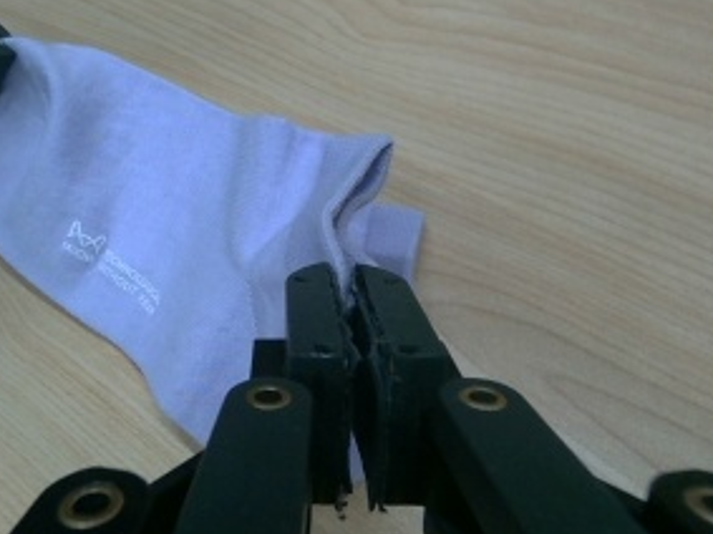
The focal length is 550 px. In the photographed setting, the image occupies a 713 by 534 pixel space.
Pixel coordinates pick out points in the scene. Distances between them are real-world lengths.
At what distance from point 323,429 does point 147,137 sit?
0.442 feet

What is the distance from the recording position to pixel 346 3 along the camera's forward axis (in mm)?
240

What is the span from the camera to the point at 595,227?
7.05 inches

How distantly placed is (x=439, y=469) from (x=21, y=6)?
11.81 inches

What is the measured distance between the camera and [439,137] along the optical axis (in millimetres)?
200

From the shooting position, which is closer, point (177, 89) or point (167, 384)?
point (167, 384)

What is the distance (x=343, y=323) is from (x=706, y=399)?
11.3cm

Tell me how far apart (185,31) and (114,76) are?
0.250ft

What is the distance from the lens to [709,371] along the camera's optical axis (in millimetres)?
156

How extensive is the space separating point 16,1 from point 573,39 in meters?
0.261

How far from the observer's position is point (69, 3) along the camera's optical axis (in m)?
0.254

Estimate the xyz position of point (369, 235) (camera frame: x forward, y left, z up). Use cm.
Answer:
(17.5, -0.3, 1.0)

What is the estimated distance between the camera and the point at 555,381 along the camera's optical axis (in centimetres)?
15.5

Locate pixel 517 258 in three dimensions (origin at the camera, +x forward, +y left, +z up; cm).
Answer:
(17.5, -4.9, 0.3)

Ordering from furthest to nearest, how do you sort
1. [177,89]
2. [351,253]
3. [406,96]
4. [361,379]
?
[406,96]
[177,89]
[351,253]
[361,379]

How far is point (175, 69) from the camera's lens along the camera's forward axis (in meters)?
0.226

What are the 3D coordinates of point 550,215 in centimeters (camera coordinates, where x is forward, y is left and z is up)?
(18.2, -6.1, 1.6)

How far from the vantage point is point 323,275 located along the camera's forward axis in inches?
4.28

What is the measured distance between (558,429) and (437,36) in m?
0.157

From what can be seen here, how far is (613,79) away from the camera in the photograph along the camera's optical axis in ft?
0.688

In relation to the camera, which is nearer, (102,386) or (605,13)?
(102,386)

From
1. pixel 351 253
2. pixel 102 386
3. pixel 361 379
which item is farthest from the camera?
pixel 102 386

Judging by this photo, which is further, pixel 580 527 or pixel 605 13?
pixel 605 13
